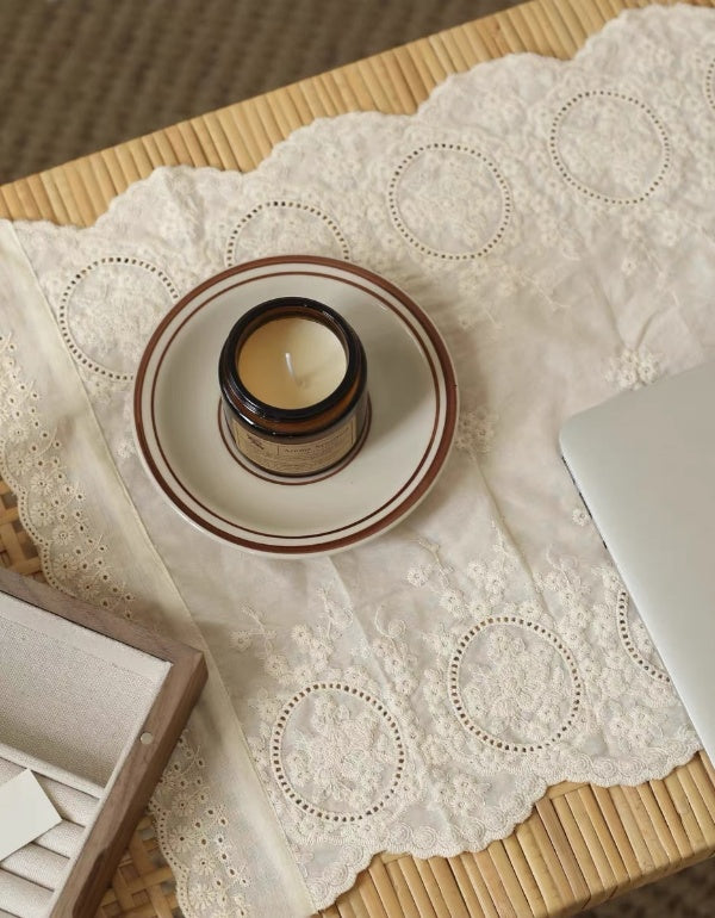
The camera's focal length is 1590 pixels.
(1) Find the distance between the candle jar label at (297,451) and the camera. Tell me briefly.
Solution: Around 30.0 inches.
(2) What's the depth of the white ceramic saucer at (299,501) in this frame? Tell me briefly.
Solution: Looks like 31.4 inches.
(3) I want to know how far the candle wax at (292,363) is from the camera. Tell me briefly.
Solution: Depth: 30.2 inches.
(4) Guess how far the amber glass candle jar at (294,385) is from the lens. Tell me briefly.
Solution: 30.2 inches, roughly.
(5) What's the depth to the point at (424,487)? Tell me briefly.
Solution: About 31.3 inches from the camera.
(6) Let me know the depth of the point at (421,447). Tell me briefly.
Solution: Approximately 31.6 inches.
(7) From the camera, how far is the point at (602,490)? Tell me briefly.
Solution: It's roughly 31.2 inches from the lens.
